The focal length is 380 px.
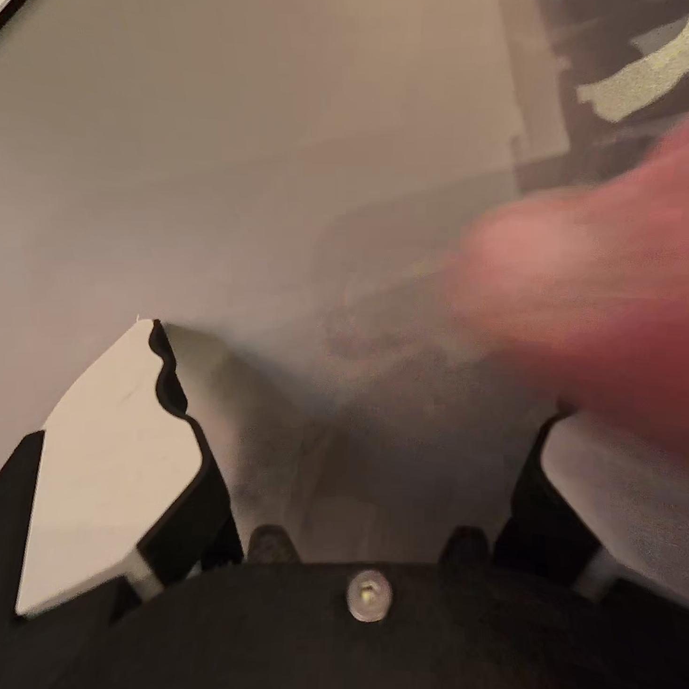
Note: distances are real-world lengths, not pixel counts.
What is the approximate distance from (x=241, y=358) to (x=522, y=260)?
3.75 inches

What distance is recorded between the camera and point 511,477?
12.7 cm

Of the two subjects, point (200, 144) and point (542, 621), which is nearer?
point (542, 621)

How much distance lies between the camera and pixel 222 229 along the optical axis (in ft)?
0.453

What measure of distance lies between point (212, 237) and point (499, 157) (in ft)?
0.352

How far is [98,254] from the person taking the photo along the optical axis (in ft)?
0.463

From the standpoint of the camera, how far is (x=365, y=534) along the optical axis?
0.130 m

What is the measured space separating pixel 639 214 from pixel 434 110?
0.118 meters

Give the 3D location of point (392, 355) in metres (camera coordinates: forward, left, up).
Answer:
(0.132, -0.017, -0.004)

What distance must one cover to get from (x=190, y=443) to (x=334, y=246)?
0.084m

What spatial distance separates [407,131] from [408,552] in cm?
14.8

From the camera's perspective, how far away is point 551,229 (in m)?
0.079

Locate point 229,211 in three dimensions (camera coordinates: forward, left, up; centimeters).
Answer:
(13.8, 4.1, 4.8)

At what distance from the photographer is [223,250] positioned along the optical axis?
0.138 m

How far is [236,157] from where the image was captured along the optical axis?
0.455ft

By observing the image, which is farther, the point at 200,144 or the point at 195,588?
the point at 200,144

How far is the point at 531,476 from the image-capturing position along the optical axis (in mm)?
68

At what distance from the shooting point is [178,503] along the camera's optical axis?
0.067 meters

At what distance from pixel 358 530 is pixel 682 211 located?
4.89 inches

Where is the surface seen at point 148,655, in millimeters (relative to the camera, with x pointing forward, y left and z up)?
(47, 22, -36)
